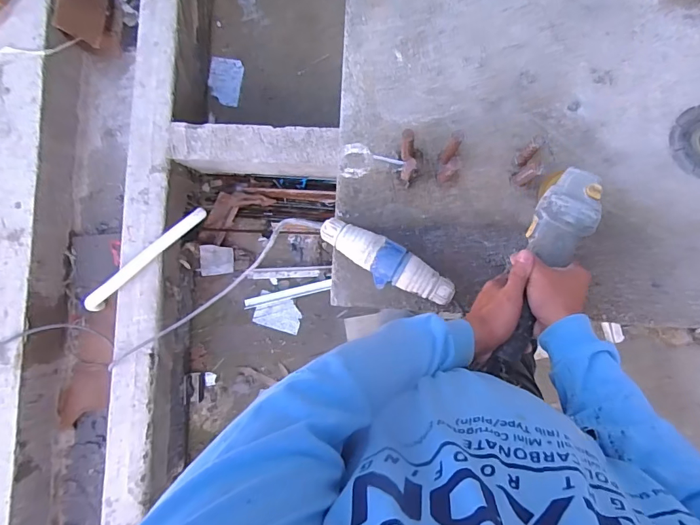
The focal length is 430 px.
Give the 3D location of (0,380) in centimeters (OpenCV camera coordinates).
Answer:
(-99.4, 33.7, 131.8)

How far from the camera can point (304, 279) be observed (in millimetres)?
1380

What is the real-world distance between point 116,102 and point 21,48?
25.7 cm

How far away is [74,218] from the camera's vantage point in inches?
57.27

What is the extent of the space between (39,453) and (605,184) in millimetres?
1665

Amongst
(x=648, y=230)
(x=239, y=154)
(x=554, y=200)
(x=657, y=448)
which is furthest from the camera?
(x=239, y=154)

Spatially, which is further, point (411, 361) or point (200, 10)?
point (200, 10)

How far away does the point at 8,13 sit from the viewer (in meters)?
1.32

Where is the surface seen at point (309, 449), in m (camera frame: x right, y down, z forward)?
(-0.024, 0.113, 0.262)

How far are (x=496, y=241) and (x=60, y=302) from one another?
141.1cm

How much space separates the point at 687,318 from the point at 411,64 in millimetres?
533

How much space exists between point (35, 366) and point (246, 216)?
766mm

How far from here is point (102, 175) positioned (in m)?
1.50

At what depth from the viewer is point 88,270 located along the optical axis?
57.19 inches

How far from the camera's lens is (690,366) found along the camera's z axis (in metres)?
1.21

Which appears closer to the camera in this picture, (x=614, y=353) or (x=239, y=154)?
(x=614, y=353)

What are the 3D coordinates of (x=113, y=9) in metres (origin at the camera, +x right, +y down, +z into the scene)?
(-0.755, -0.816, 1.451)

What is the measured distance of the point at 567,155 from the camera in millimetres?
591

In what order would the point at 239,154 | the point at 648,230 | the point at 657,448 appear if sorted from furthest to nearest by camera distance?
the point at 239,154
the point at 648,230
the point at 657,448

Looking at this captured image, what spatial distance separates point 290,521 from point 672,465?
32.7 centimetres

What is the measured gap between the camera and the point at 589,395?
0.40m

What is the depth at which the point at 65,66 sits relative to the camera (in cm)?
137.5
